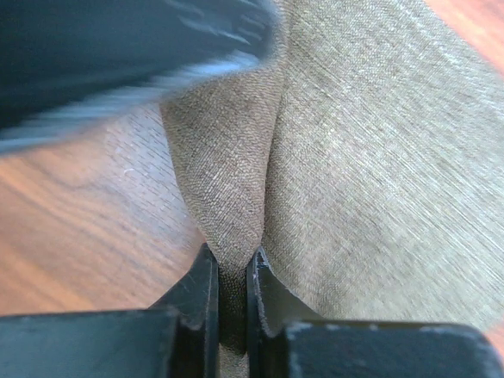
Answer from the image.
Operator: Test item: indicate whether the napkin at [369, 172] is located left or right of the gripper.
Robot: right
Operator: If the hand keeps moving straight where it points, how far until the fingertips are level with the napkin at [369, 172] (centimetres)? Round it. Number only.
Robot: 3
